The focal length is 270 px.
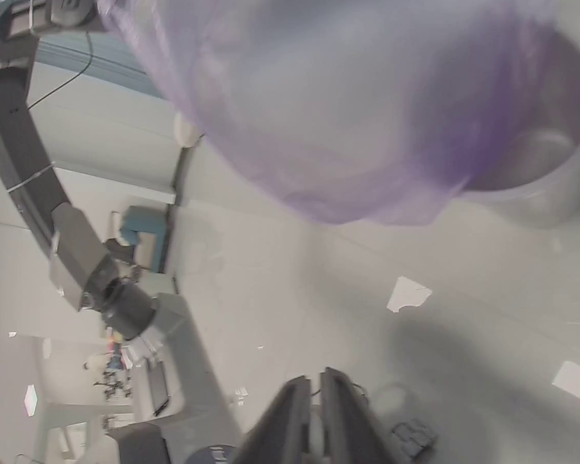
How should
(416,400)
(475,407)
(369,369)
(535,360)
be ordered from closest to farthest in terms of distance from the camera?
(535,360) → (475,407) → (416,400) → (369,369)

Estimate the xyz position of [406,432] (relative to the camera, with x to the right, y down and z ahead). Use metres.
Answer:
(0.203, 0.361, 0.375)

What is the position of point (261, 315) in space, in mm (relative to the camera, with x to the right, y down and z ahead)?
(-114, 327, 1015)

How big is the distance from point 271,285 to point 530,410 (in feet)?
2.803

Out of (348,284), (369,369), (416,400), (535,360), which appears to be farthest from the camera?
(348,284)

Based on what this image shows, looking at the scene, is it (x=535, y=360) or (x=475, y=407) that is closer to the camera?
(x=535, y=360)

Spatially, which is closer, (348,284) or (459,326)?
(459,326)

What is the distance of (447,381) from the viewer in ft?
1.255

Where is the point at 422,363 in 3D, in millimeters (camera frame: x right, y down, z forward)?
(249, 250, 433)

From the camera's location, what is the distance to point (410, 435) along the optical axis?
36.7cm

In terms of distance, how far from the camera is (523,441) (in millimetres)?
239

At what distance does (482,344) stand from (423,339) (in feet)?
0.384

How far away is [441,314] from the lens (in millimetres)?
426

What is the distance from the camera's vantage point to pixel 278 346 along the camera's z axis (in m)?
0.872

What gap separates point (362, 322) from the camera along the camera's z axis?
1.917ft

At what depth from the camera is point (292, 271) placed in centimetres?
88.3

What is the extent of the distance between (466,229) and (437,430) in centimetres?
37.8

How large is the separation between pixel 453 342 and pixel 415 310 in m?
0.099

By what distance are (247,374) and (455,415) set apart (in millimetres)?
884

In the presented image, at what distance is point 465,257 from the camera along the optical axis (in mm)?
410

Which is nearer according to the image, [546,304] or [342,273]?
[546,304]

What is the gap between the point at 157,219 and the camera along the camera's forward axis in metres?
3.605

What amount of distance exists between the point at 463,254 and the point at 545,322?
0.597ft
